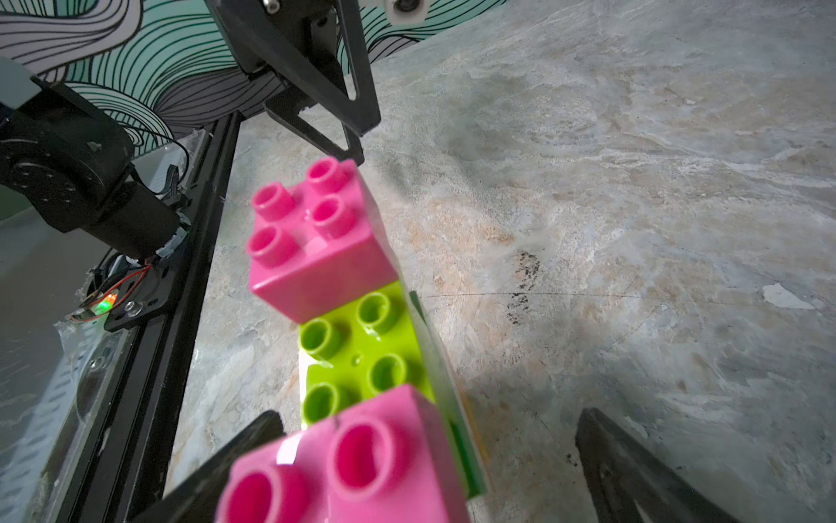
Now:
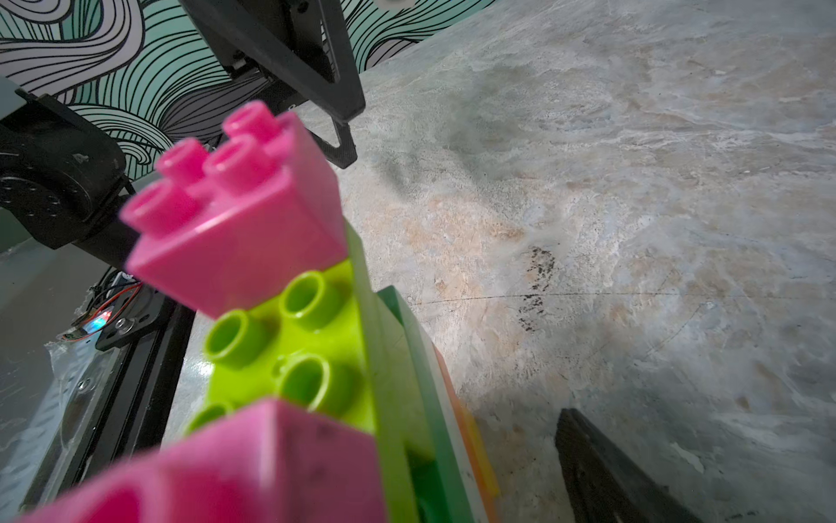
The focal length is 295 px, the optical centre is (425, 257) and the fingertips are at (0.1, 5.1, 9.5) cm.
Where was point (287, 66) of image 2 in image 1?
[312, 82]
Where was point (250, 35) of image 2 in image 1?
[282, 56]
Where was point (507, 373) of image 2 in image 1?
[496, 359]
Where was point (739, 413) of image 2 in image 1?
[678, 394]
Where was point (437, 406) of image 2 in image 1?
[451, 387]
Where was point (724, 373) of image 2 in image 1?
[670, 362]
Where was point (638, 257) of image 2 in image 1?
[609, 264]
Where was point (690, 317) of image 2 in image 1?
[647, 317]
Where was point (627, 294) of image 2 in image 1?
[598, 296]
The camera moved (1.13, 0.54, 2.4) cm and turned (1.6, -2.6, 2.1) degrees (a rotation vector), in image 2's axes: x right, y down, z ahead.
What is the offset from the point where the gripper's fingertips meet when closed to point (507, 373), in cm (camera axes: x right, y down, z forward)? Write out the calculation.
Same point in image 1: (496, 359)
Lens distortion: small
Without the rotation = (496, 359) rotated by (-1.6, 2.6, -2.1) degrees = (515, 367)
Shift in x = 515 - 507 = 8 px, too small to triangulate
Estimated depth ≈ 16.0 cm
Right of the camera ≈ 4.5 cm
Down from the camera ≈ 5.8 cm
Offset = (right, down, depth) - fingertips = (4.5, 5.8, 16.0) - (0.1, 5.1, 9.5) = (4.4, 0.7, 6.5) cm
Between the fingers? no
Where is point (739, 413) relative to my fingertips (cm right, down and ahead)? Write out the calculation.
Same point in image 1: (678, 394)
Lens distortion: small
Without the rotation = (678, 394) rotated by (-1.6, 2.6, -2.1) degrees = (711, 400)
Shift in x = 711 - 739 = -28 px
Pixels from centre = 711 - 425 = 286 px
Depth = (focal length · move right - pixels from centre · move ahead) / shift = (295 · 1.13 - 286 · 2.4) / (-28) = (333.35 - 686.4) / (-28) = -353.05 / (-28) = 12.6 cm
Right of the camera ≈ 13.5 cm
Down from the camera ≈ 6.3 cm
Offset = (right, down, depth) - fingertips = (13.5, 6.3, 12.6) - (0.1, 5.1, 9.5) = (13.4, 1.2, 3.1) cm
Between the fingers? no
